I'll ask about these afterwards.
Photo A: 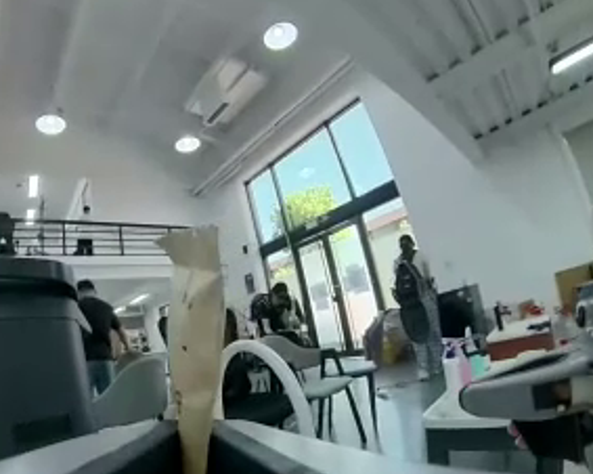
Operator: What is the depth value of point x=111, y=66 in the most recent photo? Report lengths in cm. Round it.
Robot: Depth: 440 centimetres.
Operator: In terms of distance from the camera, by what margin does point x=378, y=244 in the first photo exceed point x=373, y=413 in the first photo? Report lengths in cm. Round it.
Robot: 324 centimetres more distance.
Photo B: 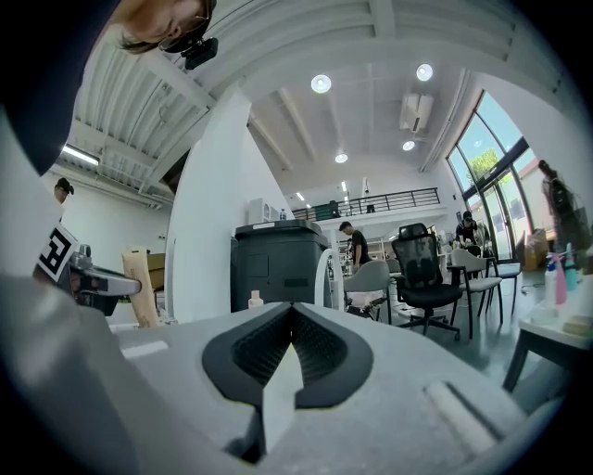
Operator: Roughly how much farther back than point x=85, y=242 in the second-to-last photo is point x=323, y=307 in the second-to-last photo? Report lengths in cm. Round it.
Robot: About 137 centimetres.
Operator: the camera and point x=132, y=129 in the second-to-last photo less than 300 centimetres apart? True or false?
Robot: false
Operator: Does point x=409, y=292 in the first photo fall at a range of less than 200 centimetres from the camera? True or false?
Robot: false
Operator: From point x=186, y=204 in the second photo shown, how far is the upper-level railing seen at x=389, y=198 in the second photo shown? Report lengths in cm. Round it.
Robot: That's roughly 614 centimetres.
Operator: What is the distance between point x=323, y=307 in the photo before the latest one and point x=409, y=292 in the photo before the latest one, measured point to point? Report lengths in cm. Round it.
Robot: That's roughly 287 centimetres.
